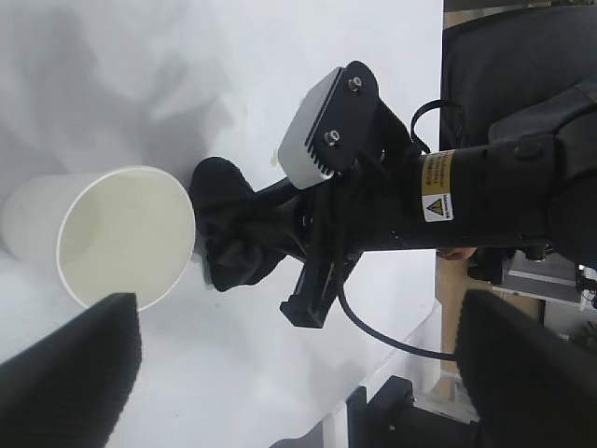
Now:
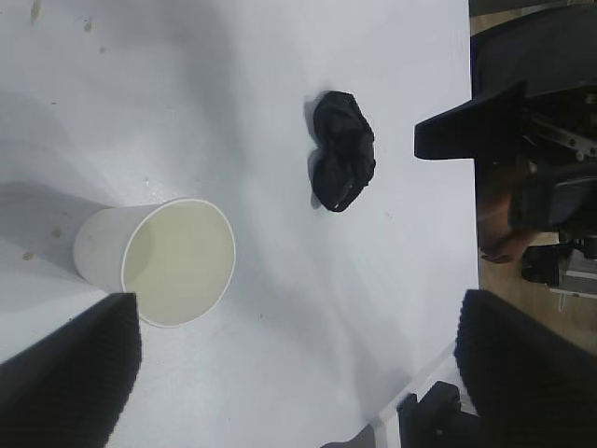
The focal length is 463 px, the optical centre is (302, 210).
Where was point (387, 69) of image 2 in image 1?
[362, 52]
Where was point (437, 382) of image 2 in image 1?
[391, 376]
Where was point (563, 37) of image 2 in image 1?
[532, 39]
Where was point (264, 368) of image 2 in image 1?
[216, 360]
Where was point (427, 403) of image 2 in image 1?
[381, 398]
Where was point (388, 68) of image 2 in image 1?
[363, 51]
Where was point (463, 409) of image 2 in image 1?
[416, 404]
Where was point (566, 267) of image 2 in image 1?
[509, 267]
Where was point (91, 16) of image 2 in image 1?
out of view
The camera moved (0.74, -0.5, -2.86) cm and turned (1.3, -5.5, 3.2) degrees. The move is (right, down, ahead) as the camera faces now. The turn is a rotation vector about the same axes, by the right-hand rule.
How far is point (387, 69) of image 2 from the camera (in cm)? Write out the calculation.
Match in image 1: (362, 52)
Lens distortion: small
Corrected for the turn = (362, 52) rotated by (-1.3, 5.5, -3.2) degrees = (398, 57)
Disparity in y = 57 − 69 = -12 px
Pixels from centre = 57 − 210 = -153 px
Depth = (focal length × move down − pixels from centre × move ahead) / disparity = (463 × (-0.5) − (-153) × (-2.86)) / (-12) = (-231.5 − 437.58) / (-12) = -669.08 / (-12) = 55.8 cm
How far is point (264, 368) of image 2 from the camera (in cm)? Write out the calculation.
Match in image 1: (216, 360)
Lens distortion: small
Corrected for the turn = (216, 360) rotated by (-1.3, 5.5, -3.2) degrees = (270, 373)
Disparity in x = 270 − 264 = 6 px, too small to triangulate
Depth ≈ 42.3 cm
